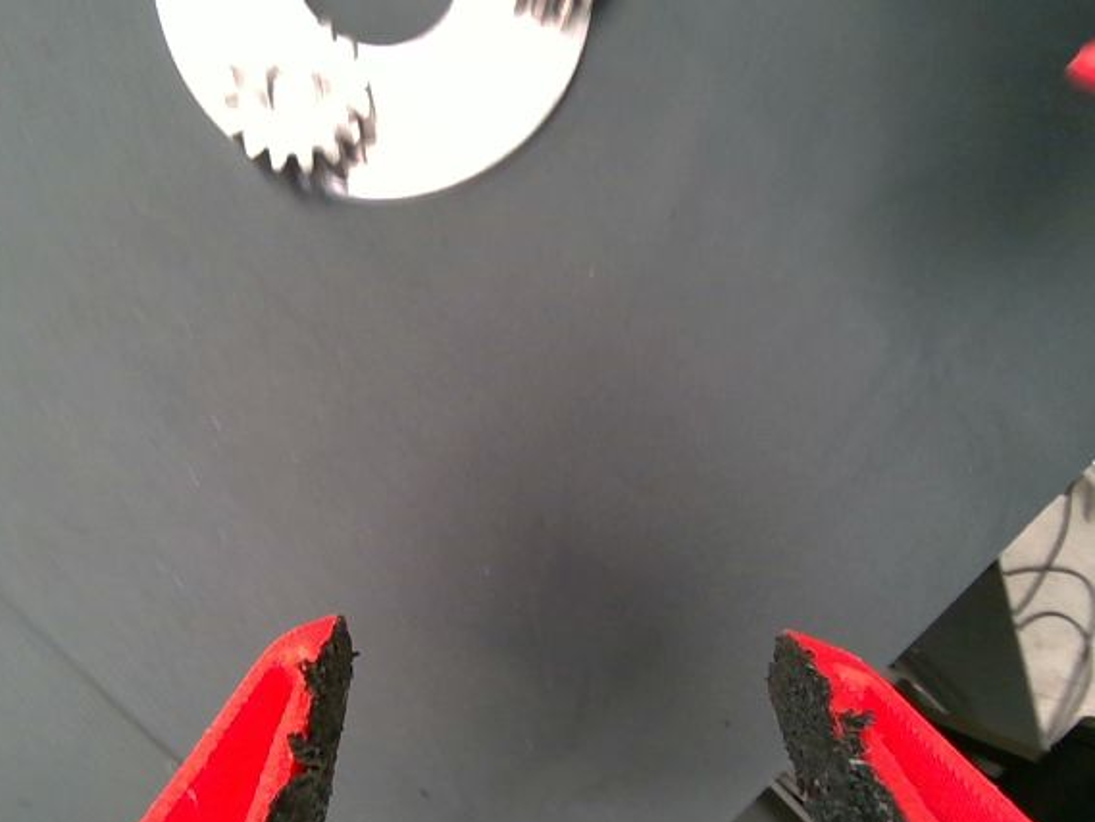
Operator: Check whether the width of the gear near (301, 101) is under 80 millimetres. Write 1 for yes and 0 for no.
Robot: 1
Operator: How much distance separates the camera from the gear near (301, 101)? Say it as you would aloud.
Robot: two hundred thirty-four millimetres
